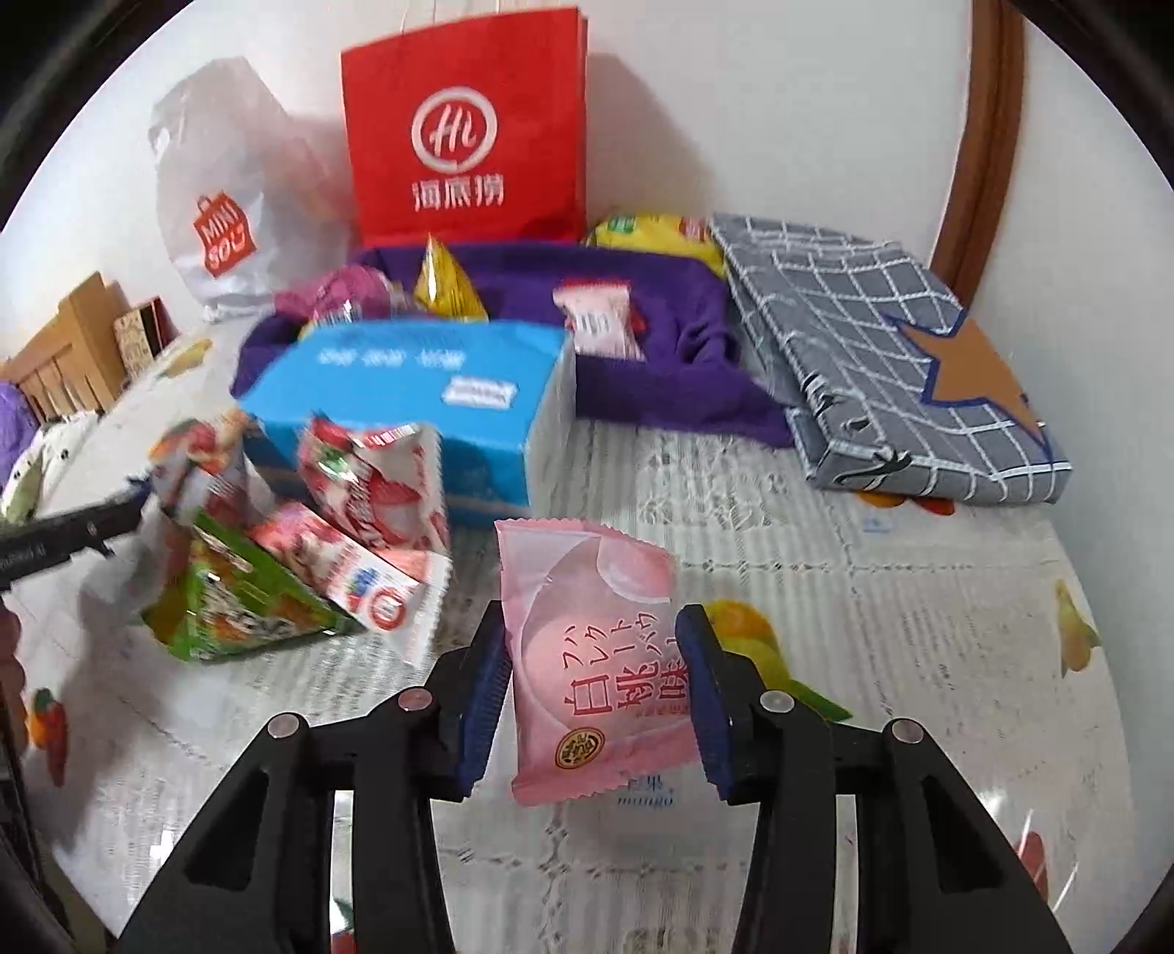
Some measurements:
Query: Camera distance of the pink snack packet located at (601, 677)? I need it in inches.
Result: 3.6
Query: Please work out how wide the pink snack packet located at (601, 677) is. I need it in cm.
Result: 3.7
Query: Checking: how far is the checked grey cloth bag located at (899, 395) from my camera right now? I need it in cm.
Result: 24.1
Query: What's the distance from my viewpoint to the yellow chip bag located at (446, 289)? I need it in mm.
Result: 293
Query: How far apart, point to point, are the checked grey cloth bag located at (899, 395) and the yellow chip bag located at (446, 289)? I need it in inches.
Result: 12.7
